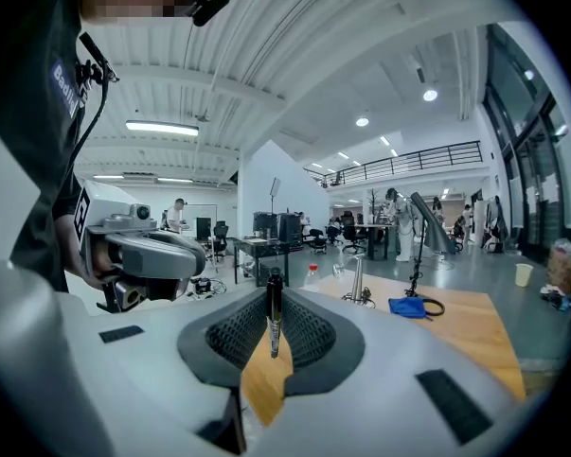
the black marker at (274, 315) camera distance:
0.10 m
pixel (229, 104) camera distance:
1.55 m
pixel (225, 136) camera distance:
2.39 m
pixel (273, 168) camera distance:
3.44 m
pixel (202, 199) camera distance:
4.47 m
